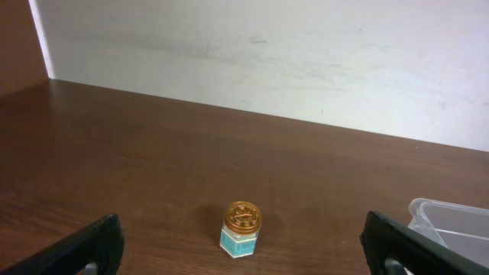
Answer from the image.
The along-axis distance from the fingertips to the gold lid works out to 132 millimetres.
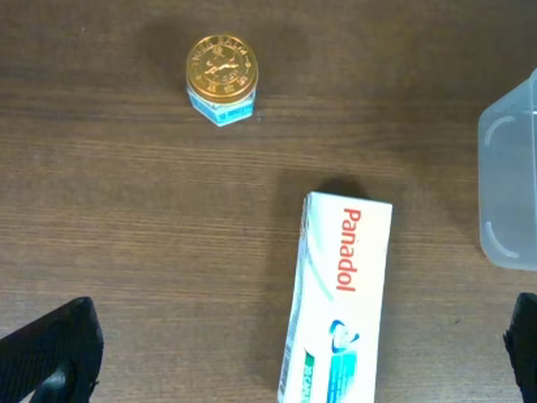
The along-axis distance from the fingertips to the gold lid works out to 165 millimetres.
